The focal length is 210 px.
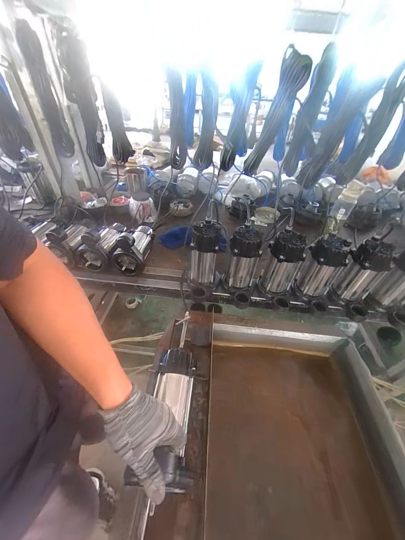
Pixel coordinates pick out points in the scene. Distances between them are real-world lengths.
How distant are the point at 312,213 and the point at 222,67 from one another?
794 millimetres

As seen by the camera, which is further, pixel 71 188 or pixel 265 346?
pixel 71 188

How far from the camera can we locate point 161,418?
296 millimetres

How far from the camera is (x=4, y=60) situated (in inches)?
25.25

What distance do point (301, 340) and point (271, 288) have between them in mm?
191

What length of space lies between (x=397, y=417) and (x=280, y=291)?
1180 mm

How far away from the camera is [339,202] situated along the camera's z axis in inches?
37.77

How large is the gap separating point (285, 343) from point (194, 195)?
95.7cm

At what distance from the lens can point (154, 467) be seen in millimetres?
272

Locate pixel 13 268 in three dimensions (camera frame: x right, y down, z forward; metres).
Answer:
(-0.242, -0.002, 0.263)

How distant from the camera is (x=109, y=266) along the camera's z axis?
78.9 centimetres

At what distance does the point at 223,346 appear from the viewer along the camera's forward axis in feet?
2.398

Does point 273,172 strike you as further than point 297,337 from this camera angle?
Yes

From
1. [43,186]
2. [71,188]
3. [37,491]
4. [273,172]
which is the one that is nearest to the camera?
[37,491]

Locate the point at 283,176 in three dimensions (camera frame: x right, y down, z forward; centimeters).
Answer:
(55.6, -64.1, 141.2)

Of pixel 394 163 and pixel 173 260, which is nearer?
pixel 173 260

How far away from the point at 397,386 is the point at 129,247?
146.2 cm

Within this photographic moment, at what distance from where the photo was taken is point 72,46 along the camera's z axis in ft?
1.929

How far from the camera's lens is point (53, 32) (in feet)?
1.915

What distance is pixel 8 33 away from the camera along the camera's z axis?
0.593 metres

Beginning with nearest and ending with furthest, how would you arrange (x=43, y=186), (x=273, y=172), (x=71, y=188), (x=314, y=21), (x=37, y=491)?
1. (x=37, y=491)
2. (x=314, y=21)
3. (x=71, y=188)
4. (x=43, y=186)
5. (x=273, y=172)

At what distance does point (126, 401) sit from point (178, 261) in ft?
1.994

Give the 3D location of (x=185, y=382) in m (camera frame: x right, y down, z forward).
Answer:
(-0.036, 0.241, 0.438)
